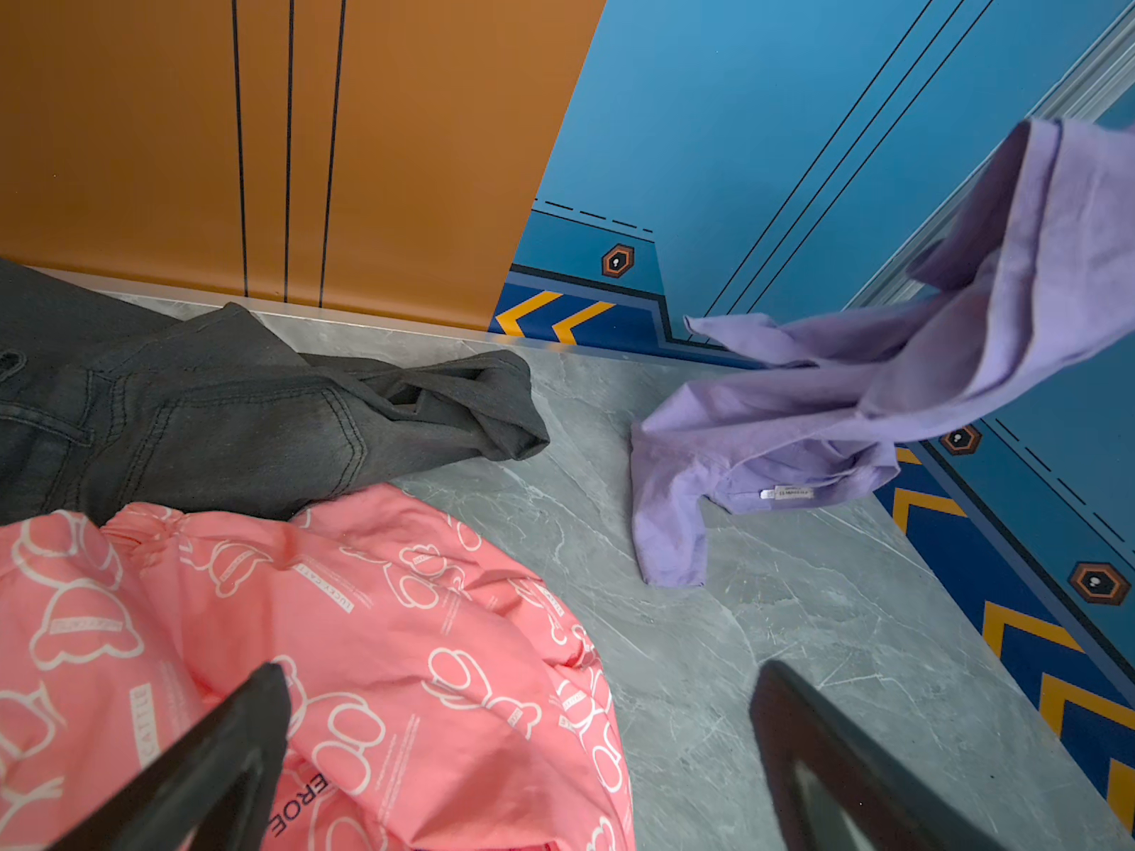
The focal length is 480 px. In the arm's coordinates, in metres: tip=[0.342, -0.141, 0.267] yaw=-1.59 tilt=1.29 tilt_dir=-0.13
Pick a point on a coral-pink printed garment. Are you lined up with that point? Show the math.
Coral-pink printed garment: at (454, 728)
Where the gripper would land if lowered straight down: (385, 821)
Gap right in the image: about 0.027 m
Gap up in the image: about 0.036 m
Image right, in the arm's axes = (cos(yaw), sin(yaw)) = (cos(-1.59), sin(-1.59)) = (-0.019, -1.000)
Image up, in the arm's axes = (-sin(yaw), cos(yaw)) = (1.000, -0.019)
Move = gap right * image right + gap up * image up = 0.027 * (-0.019, -1.000) + 0.036 * (1.000, -0.019) = (0.035, -0.028) m
Goal = tip + move = (0.342, -0.141) + (0.035, -0.028) = (0.377, -0.169) m
Distance to move = sqrt(0.035^2 + (-0.028)^2) = 0.045 m
Lined up (within 0.02 m)? 0.045 >= 0.02, so no
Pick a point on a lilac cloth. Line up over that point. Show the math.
Lilac cloth: at (1083, 243)
Where the gripper would land if lowered straight down: (385, 821)
Gap right in the image: about 0.325 m
Gap up in the image: about 0.237 m
Image right, in the arm's axes = (cos(yaw), sin(yaw)) = (cos(-1.59), sin(-1.59)) = (-0.019, -1.000)
Image up, in the arm's axes = (-sin(yaw), cos(yaw)) = (1.000, -0.019)
Move = gap right * image right + gap up * image up = 0.325 * (-0.019, -1.000) + 0.237 * (1.000, -0.019) = (0.231, -0.330) m
Goal = tip + move = (0.342, -0.141) + (0.231, -0.330) = (0.573, -0.471) m
Distance to move = sqrt(0.231^2 + (-0.330)^2) = 0.403 m
Lined up already (within 0.02 m)? 0.403 >= 0.02, so no
